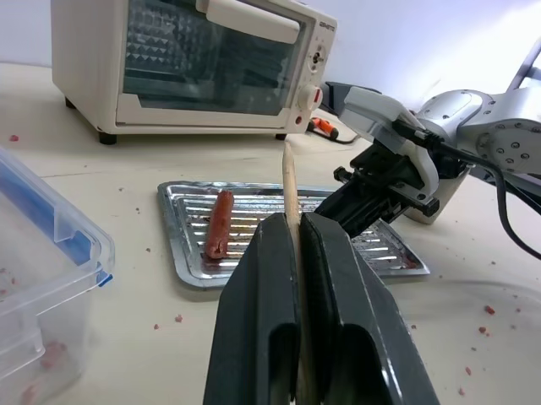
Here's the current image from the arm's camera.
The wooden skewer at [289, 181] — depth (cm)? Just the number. 12.0
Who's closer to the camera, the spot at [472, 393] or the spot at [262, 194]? spot at [472, 393]
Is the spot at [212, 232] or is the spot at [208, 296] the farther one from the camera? spot at [212, 232]
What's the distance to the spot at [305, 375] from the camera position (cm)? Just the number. 6.7
